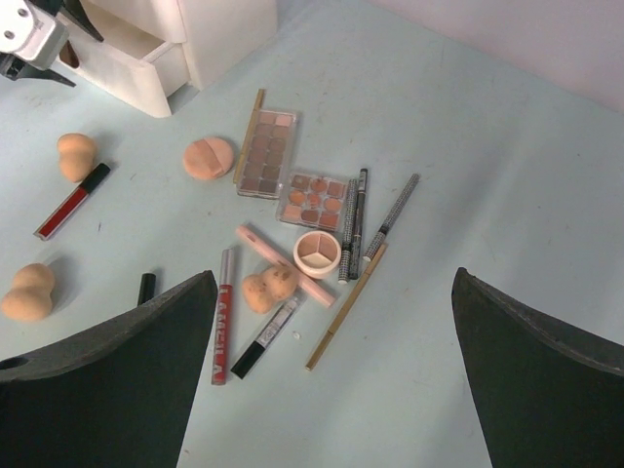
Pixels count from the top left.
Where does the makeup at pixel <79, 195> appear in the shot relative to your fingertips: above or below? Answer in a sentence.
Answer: The makeup at pixel <79, 195> appears above the fingertips in the shot.
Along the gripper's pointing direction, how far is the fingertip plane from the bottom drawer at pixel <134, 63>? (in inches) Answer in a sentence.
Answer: To be level with the bottom drawer at pixel <134, 63>, the gripper must still advance 14.2 inches.
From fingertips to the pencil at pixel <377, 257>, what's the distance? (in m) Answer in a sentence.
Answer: The pencil at pixel <377, 257> sits 0.302 meters from the gripper's fingertips.
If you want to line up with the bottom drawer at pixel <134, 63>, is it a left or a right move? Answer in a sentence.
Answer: With respect to the fingers, the bottom drawer at pixel <134, 63> is located on the left.
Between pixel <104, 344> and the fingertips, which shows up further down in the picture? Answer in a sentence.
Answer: In the picture, pixel <104, 344> appears further down.
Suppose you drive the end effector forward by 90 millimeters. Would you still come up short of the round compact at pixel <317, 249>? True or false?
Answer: true
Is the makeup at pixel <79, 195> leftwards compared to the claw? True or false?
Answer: true
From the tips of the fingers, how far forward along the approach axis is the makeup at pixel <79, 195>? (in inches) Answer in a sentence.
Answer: Ignoring sideways offset, the makeup at pixel <79, 195> is ahead of the fingertips along the gripper's axis by 9.4 inches.
